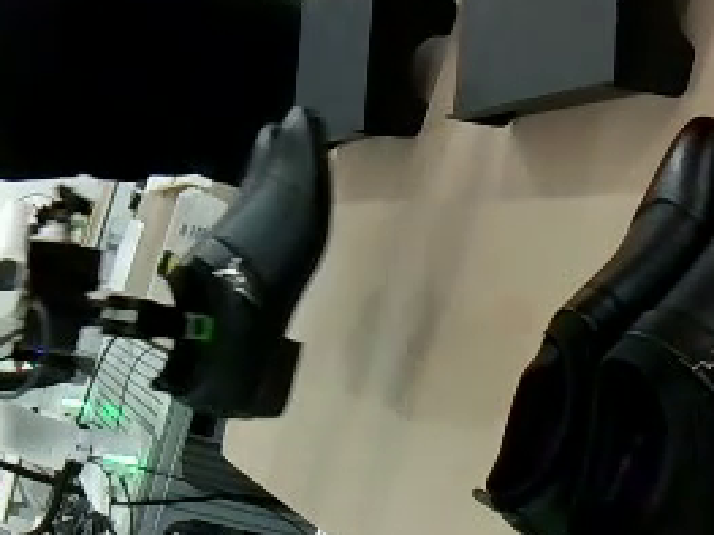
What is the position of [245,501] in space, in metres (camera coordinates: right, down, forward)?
(-0.251, 0.515, 2.136)

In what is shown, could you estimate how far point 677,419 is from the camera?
0.44 metres

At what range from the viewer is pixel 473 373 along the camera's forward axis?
0.77 metres

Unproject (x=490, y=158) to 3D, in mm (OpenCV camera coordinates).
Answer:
(116, -97, 862)

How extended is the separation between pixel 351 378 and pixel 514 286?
0.26 meters

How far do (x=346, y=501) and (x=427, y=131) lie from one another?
0.38 metres

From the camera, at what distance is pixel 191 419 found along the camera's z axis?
210.6cm

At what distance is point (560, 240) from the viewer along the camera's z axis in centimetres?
72.5

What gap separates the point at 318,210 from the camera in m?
0.84

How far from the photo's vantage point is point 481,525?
69.1cm

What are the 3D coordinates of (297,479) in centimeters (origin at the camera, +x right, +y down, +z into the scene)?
(-6.3, 21.8, 100.1)

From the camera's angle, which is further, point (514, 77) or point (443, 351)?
point (443, 351)

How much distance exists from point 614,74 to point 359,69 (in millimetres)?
417

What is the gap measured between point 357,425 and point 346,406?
40 mm

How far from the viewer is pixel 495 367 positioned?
0.75 m

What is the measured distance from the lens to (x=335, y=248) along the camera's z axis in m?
1.11

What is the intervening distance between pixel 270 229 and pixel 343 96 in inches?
10.25

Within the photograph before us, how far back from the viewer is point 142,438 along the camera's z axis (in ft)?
7.25

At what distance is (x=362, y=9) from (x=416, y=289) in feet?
1.00
